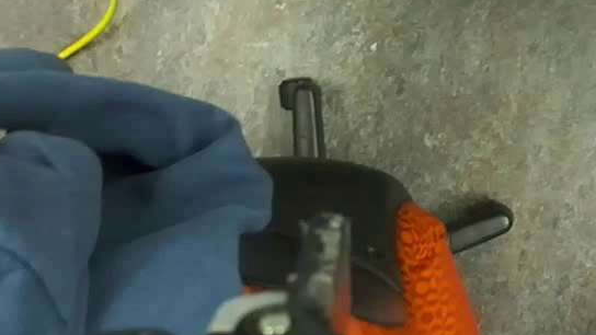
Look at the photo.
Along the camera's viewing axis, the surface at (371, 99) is 49.0 inches out.
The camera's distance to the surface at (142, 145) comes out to 19.8 inches.
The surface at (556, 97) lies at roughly 46.4 inches from the camera.
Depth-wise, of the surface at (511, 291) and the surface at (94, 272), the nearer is the surface at (94, 272).
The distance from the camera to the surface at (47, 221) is 13.1 inches.
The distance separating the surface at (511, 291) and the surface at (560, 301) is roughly 3.1 inches.
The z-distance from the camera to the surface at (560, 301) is 48.4 inches.
